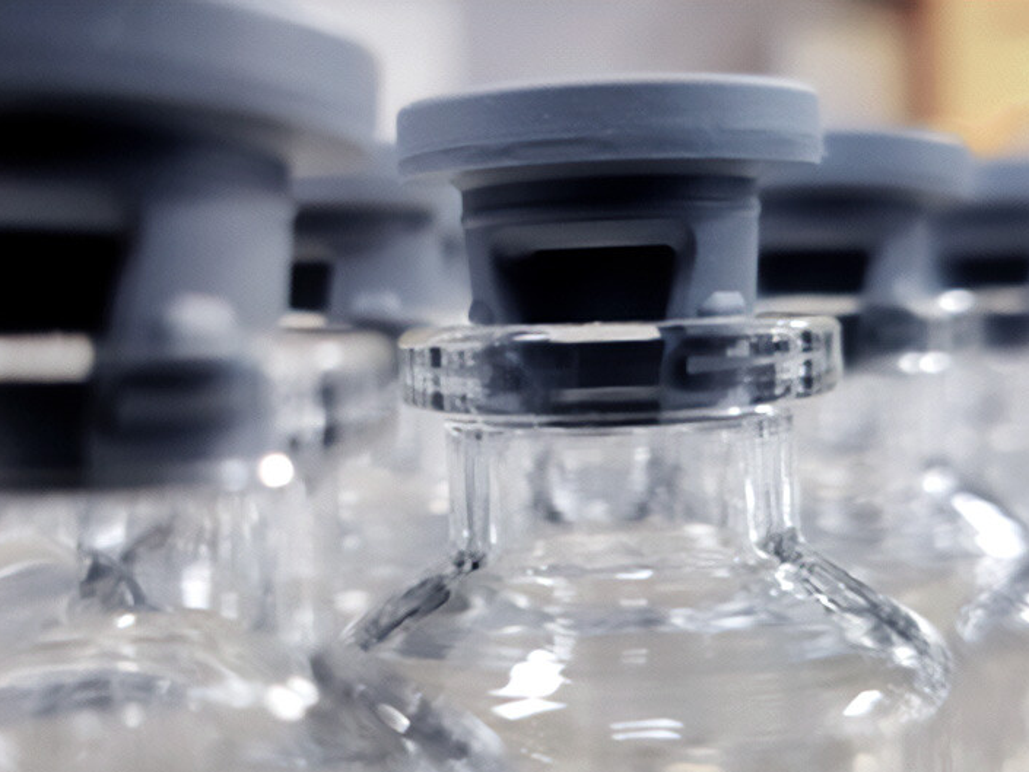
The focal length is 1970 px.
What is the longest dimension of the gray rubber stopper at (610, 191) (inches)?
Somewhere around 0.6 inches.
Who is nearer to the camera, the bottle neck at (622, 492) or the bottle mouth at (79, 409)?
Should be the bottle mouth.
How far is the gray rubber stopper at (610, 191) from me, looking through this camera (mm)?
Somewhere near 80 millimetres.
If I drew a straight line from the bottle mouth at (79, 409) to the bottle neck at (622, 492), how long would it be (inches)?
It comes to 1.5 inches.
